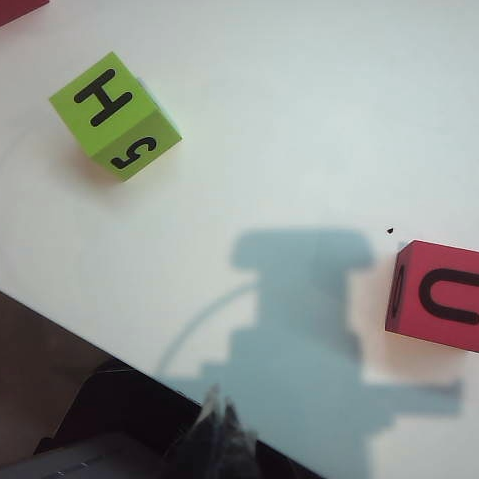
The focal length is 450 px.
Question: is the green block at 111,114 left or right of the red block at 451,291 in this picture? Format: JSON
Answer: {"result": "left"}

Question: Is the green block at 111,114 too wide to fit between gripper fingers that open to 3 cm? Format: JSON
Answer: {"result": true}

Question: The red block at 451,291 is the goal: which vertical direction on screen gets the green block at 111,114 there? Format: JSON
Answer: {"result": "down"}

